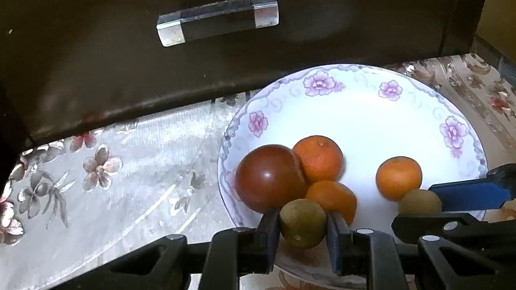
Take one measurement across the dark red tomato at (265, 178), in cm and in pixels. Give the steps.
Real span ≈ 4.0 cm
Edge pixels: (236, 189), (301, 167)
Span in pixels = √((301 − 236)² + (189 − 167)²) = 69 px
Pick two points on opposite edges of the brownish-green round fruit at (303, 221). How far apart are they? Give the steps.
Real span ≈ 2.4 cm
Edge pixels: (303, 198), (303, 248)
Span in pixels = 248 − 198 = 50 px
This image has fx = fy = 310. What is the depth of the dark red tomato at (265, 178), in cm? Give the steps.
Depth = focal length × real span / span in pixels = 310 × 4.0 / 69 = 18.0 cm
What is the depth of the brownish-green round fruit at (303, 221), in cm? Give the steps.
Depth = focal length × real span / span in pixels = 310 × 2.4 / 50 = 14.9 cm
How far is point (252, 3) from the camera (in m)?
0.199
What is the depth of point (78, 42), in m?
0.183
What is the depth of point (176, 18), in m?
0.190
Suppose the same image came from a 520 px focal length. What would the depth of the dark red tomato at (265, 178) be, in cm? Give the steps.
Depth = focal length × real span / span in pixels = 520 × 4.0 / 69 = 30.1 cm
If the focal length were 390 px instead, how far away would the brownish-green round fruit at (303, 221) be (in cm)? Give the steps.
Depth = focal length × real span / span in pixels = 390 × 2.4 / 50 = 18.7 cm
